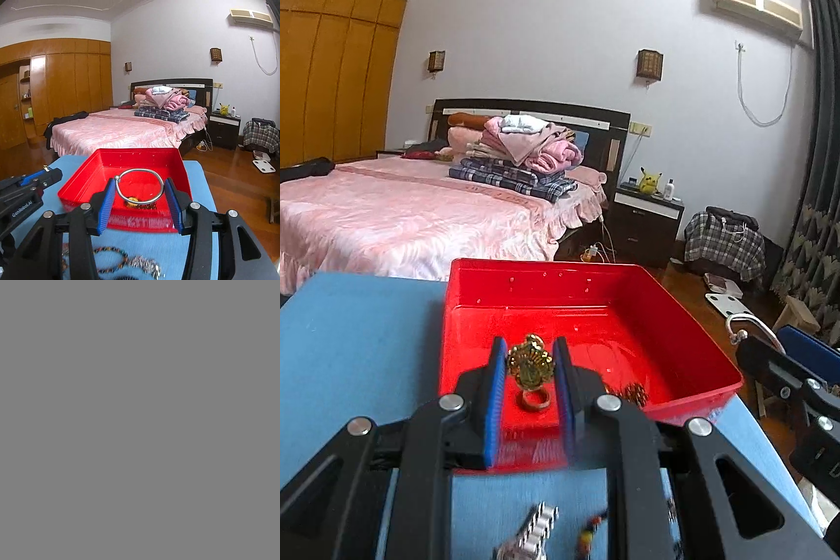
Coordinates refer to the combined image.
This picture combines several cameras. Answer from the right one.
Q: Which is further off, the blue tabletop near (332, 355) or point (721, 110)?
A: point (721, 110)
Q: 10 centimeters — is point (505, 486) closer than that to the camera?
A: no
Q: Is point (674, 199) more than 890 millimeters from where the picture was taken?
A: yes
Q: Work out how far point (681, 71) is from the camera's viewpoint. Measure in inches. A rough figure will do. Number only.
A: 70
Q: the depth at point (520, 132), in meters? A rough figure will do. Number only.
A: 1.25
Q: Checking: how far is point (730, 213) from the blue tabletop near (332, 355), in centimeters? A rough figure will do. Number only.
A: 235
